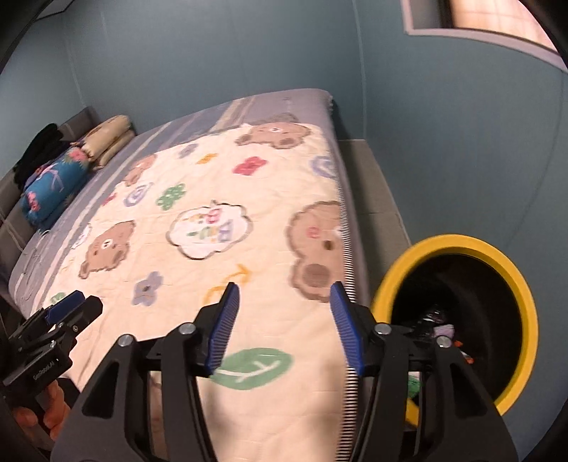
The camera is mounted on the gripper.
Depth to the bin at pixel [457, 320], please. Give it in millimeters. 290 millimetres.
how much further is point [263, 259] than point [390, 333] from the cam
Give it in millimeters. 251 millimetres.
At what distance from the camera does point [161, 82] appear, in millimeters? 1305 millimetres.
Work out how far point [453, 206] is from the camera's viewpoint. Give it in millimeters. 494 millimetres.
